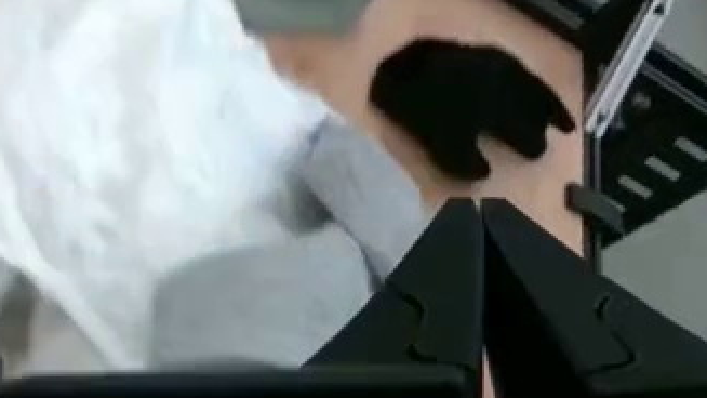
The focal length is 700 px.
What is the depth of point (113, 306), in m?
0.28
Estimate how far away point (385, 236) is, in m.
0.34
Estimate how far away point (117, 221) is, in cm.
29.5
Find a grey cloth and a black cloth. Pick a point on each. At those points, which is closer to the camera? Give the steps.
Grey cloth: pixel (256, 306), depth ~ 25.7 cm
Black cloth: pixel (457, 91), depth ~ 52.7 cm
Compare the depths: 25.7 < 52.7
Closer: grey cloth
